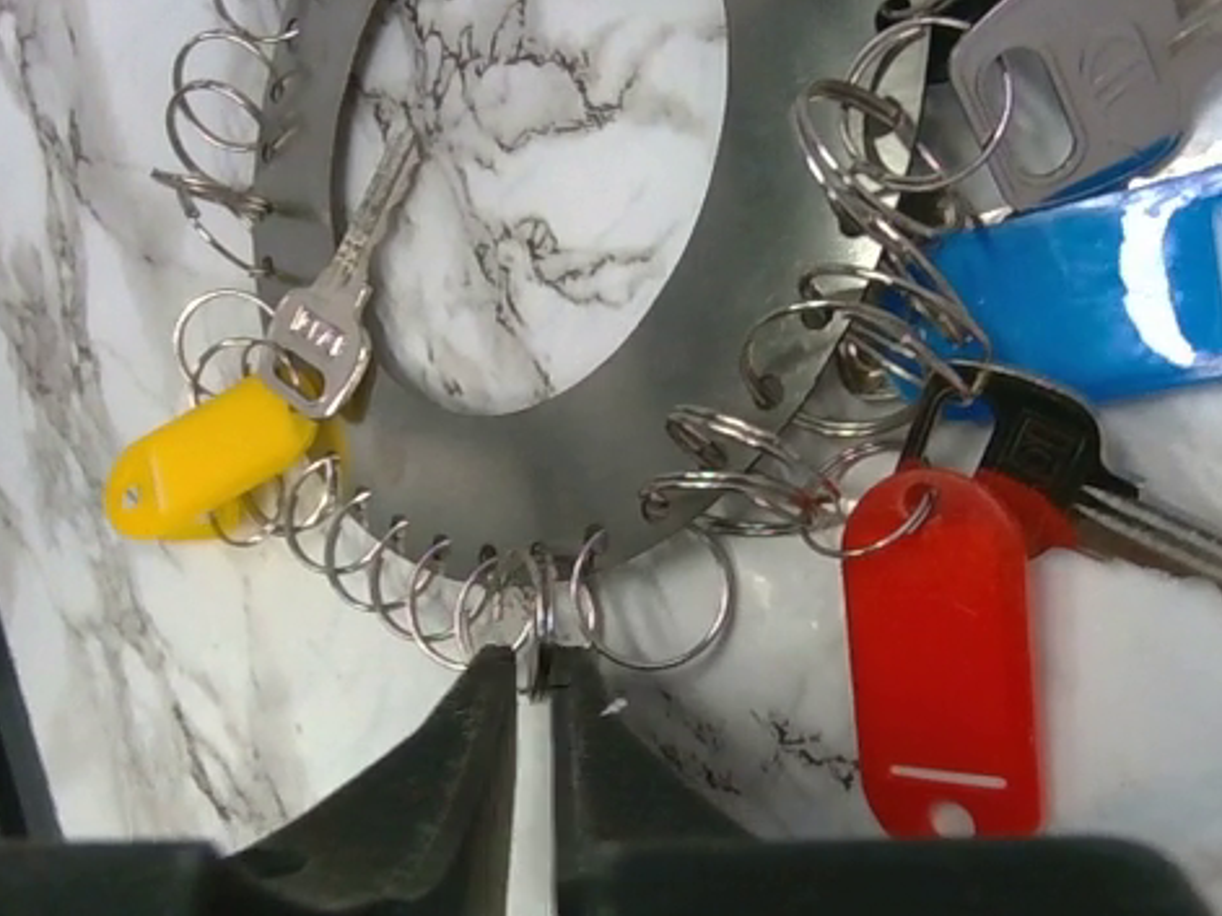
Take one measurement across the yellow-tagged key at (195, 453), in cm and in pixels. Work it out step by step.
Physical size ≈ 2.0 cm
Opposite edges: (169, 423), (235, 500)
Size in pixels = √((235 - 169)² + (500 - 423)²) = 101 px
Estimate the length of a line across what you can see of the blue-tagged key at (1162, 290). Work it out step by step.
Physical size ≈ 2.2 cm
Opposite edges: (1137, 189), (1186, 386)
Size in pixels = √((1186 - 1137)² + (386 - 189)²) = 203 px
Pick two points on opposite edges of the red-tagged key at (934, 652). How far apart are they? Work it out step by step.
Physical size ≈ 2.1 cm
Opposite edges: (851, 658), (1030, 647)
Size in pixels = √((1030 - 851)² + (658 - 647)²) = 179 px
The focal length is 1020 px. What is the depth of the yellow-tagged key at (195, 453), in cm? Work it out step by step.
Depth = focal length · physical size / size in pixels = 1020 · 2.0 / 101 = 20.2 cm
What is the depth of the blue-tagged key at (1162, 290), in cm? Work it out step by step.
Depth = focal length · physical size / size in pixels = 1020 · 2.2 / 203 = 11.1 cm
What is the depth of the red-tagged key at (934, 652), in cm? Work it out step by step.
Depth = focal length · physical size / size in pixels = 1020 · 2.1 / 179 = 12.0 cm
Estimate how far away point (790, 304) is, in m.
0.125
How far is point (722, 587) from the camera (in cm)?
14.4
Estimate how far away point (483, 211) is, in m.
0.171
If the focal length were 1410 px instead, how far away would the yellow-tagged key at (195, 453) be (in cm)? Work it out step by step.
Depth = focal length · physical size / size in pixels = 1410 · 2.0 / 101 = 27.9 cm
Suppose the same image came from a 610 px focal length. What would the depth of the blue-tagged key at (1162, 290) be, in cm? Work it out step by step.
Depth = focal length · physical size / size in pixels = 610 · 2.2 / 203 = 6.6 cm
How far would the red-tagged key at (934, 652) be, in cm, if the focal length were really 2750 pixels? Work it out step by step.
Depth = focal length · physical size / size in pixels = 2750 · 2.1 / 179 = 32.3 cm
